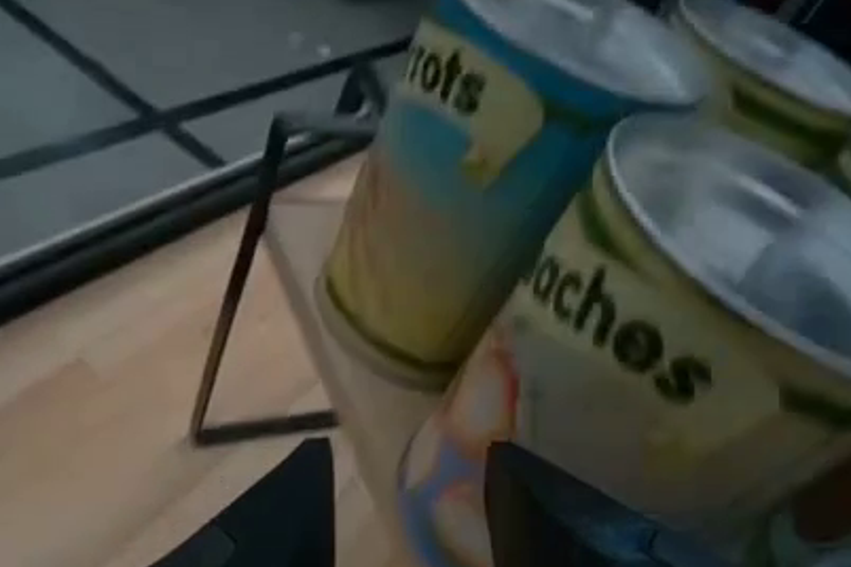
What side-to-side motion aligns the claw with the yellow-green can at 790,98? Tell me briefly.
I'd say 103 millimeters to the right.

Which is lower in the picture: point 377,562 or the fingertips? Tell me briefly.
Point 377,562 is lower in the picture.

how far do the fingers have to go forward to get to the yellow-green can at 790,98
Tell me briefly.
Around 96 millimeters to go.

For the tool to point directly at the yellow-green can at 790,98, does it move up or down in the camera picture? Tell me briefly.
Up, as the camera sees it.

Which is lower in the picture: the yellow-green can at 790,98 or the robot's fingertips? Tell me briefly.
The robot's fingertips are lower in the picture.

